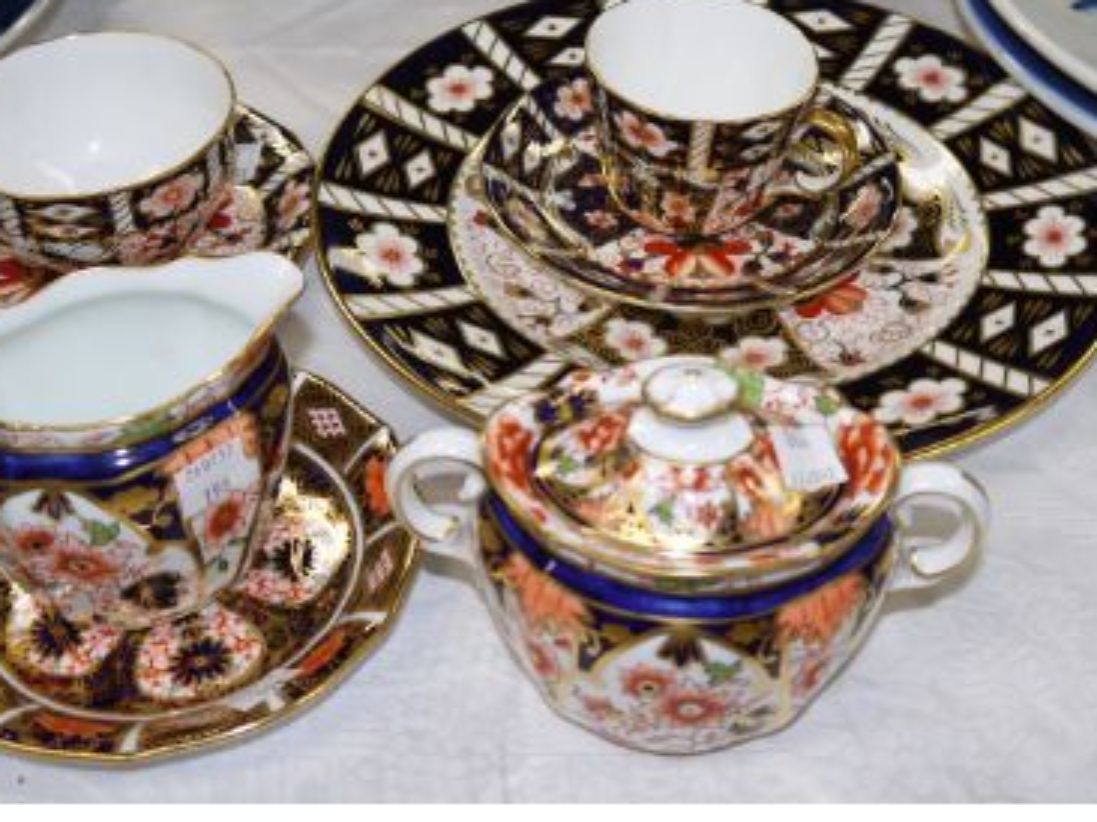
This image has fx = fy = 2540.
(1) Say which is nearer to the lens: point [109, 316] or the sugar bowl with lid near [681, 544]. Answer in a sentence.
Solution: The sugar bowl with lid near [681, 544] sits closer.
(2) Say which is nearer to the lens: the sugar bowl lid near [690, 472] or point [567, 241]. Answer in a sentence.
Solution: The sugar bowl lid near [690, 472] sits closer.
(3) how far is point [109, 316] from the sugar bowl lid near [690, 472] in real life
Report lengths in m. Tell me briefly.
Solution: Around 0.189 m, point to point.
